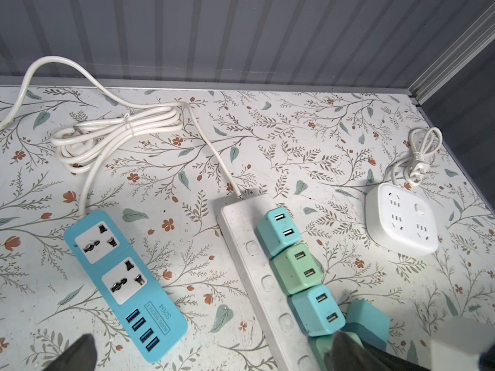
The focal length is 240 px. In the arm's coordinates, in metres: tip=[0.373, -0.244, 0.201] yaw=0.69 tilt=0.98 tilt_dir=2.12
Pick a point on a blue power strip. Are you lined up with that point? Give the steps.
Blue power strip: at (153, 320)
Spot straight below the gripper: (177, 350)
Offset right in the picture: about -0.028 m
Offset up in the picture: about 0.024 m
Picture right, in the arm's axes = (cos(yaw), sin(yaw)) = (cos(0.69), sin(0.69)) = (0.771, 0.637)
Picture up, in the arm's axes = (-sin(yaw), cos(yaw)) = (-0.637, 0.771)
Move = offset right * picture right + offset up * picture up = -0.028 * (0.771, 0.637) + 0.024 * (-0.637, 0.771) = (-0.037, 0.001) m
New position = tip + move = (0.373, -0.244) + (-0.037, 0.001) = (0.336, -0.243) m
Distance to move = sqrt((-0.037)^2 + 0.001^2) = 0.037 m
Lined up (within 0.02 m)? 0.037 >= 0.02, so no
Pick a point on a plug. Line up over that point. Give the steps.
Plug: at (277, 229)
Spot straight below the gripper: (177, 350)
Offset right in the picture: about 0.093 m
Offset up in the picture: about 0.103 m
Picture right, in the arm's axes = (cos(yaw), sin(yaw)) = (cos(0.69), sin(0.69)) = (0.771, 0.637)
Picture up, in the arm's axes = (-sin(yaw), cos(yaw)) = (-0.637, 0.771)
Move = offset right * picture right + offset up * picture up = 0.093 * (0.771, 0.637) + 0.103 * (-0.637, 0.771) = (0.006, 0.139) m
New position = tip + move = (0.373, -0.244) + (0.006, 0.139) = (0.379, -0.105) m
Distance to move = sqrt(0.006^2 + 0.139^2) = 0.139 m
Already lined up (within 0.02 m)? 0.139 >= 0.02, so no
